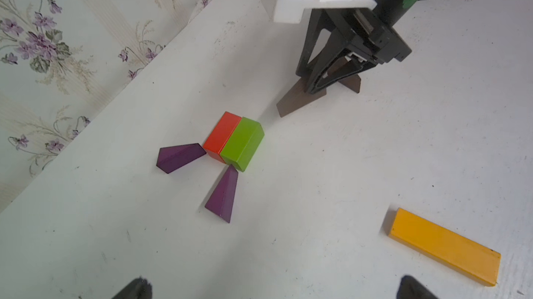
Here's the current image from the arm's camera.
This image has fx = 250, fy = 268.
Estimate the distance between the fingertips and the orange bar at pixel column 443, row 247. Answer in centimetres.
22.3 centimetres
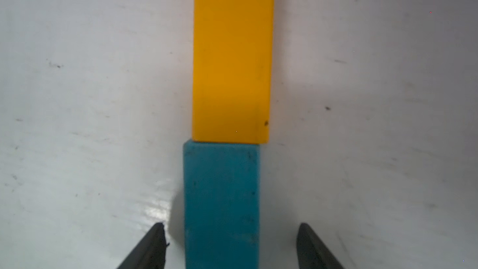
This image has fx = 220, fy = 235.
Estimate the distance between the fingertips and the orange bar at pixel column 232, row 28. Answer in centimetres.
8.0 centimetres
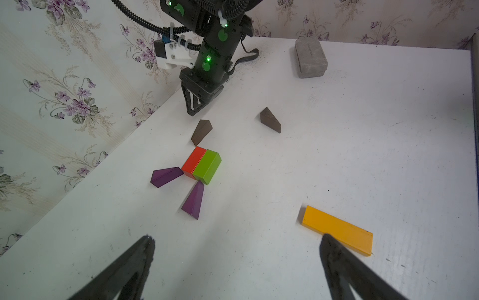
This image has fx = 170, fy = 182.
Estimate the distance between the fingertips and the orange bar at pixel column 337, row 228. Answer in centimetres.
22.4 centimetres
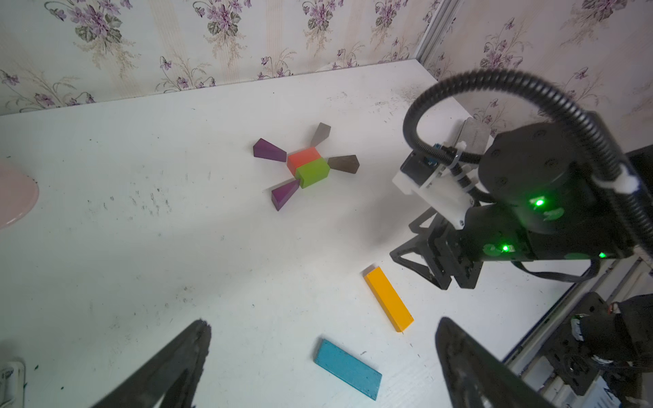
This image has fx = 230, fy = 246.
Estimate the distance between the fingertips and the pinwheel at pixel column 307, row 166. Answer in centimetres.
35.7 centimetres
